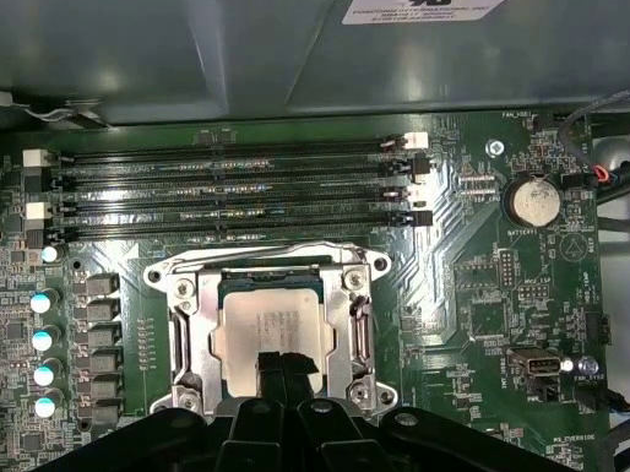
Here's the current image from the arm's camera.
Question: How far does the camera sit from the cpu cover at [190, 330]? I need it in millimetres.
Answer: 197 millimetres

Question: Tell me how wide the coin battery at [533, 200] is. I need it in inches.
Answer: 0.9 inches

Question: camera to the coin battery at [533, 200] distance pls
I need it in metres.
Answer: 0.201 metres

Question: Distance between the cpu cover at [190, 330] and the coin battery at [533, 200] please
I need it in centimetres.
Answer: 15.2 centimetres

